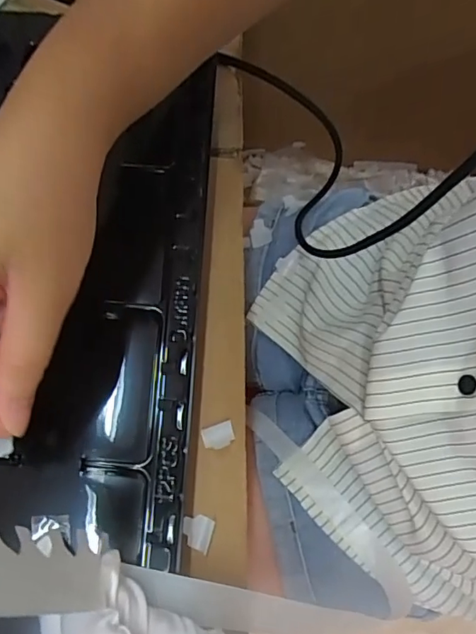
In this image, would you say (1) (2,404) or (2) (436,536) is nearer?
(1) (2,404)

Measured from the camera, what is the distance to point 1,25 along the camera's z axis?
1.076 ft

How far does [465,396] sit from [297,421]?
0.168 m

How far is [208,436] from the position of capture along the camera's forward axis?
11.63 inches

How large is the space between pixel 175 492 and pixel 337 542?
0.223 metres

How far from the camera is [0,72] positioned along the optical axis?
33.1 centimetres

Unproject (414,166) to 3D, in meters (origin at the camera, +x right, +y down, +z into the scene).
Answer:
(0.380, -0.318, 1.286)

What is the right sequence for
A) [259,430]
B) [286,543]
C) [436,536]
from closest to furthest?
[436,536] < [286,543] < [259,430]

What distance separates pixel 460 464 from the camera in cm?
33.6

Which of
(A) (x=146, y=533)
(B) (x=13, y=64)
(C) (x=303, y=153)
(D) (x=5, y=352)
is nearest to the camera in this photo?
(D) (x=5, y=352)

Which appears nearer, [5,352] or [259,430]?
[5,352]

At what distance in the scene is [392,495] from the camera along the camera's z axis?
379 millimetres

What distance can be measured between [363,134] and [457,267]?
0.902 metres

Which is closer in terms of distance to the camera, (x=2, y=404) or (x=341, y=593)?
(x=2, y=404)

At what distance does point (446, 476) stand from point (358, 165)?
105.5 cm

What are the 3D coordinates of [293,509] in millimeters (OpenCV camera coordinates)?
(44, 158, 413)

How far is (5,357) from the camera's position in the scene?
0.185 metres

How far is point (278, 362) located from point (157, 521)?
29.2cm

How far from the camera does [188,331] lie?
270mm

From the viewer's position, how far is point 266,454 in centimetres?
44.0

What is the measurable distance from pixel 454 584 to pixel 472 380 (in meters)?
0.177

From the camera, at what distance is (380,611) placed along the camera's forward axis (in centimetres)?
39.3

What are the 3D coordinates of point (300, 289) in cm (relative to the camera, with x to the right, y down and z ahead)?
(5.2, -2.0, 48.1)
